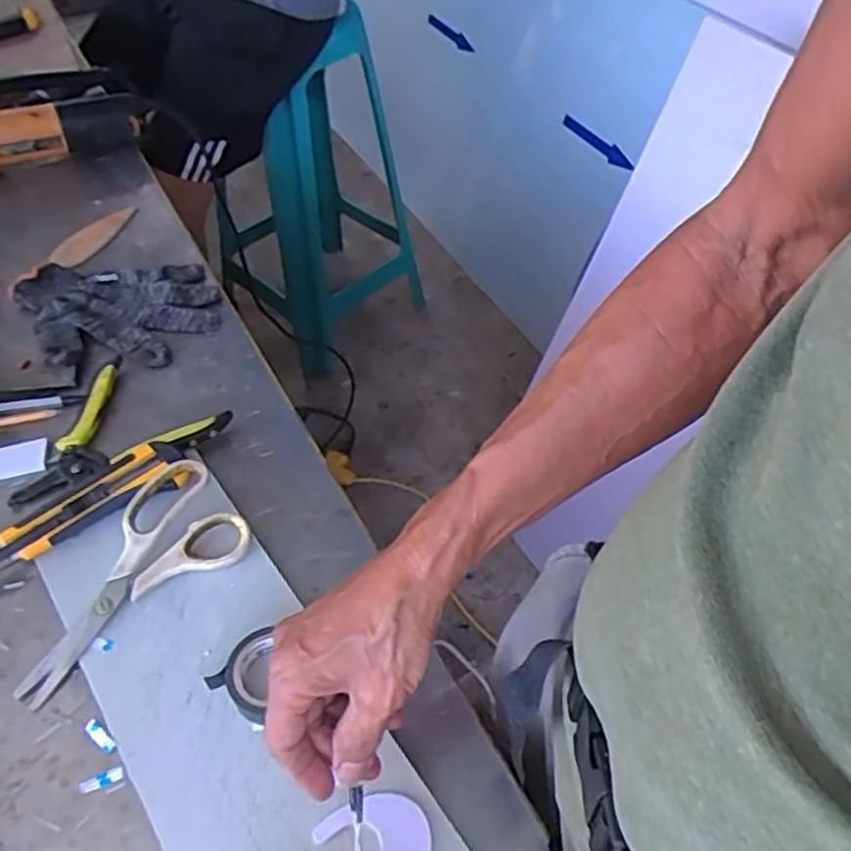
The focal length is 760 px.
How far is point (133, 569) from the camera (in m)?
0.517
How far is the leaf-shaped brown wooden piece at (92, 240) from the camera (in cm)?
80.8
